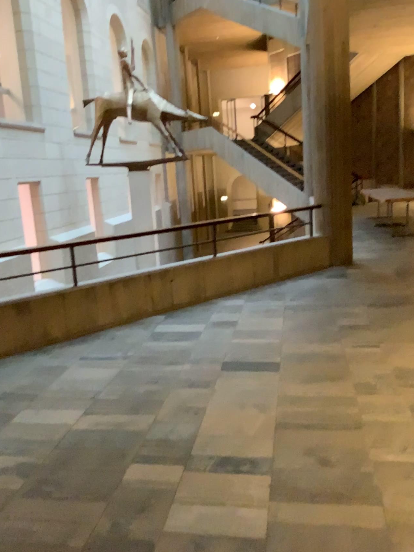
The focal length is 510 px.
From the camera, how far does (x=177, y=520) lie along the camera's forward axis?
2.32 metres

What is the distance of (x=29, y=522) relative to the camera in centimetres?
238

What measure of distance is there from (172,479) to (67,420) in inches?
39.6

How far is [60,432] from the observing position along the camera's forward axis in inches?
125

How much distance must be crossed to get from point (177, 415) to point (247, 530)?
3.75 feet

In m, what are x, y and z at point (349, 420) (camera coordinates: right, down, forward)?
(0.85, 0.86, 3.10)

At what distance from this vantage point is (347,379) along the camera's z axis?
3672 mm

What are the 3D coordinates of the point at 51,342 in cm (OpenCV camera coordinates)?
(-148, 64, 491)

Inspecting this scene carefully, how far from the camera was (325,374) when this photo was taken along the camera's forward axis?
3778mm

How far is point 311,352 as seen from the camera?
13.8ft

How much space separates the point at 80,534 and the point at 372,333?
310 centimetres

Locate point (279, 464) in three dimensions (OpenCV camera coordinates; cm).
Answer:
(38, 98, 270)

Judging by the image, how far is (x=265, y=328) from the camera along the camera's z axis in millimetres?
4878

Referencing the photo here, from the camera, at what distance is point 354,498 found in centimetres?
240

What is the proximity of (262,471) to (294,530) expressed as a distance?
1.44ft

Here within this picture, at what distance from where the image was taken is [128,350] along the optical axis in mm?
4554

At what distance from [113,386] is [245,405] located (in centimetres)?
102
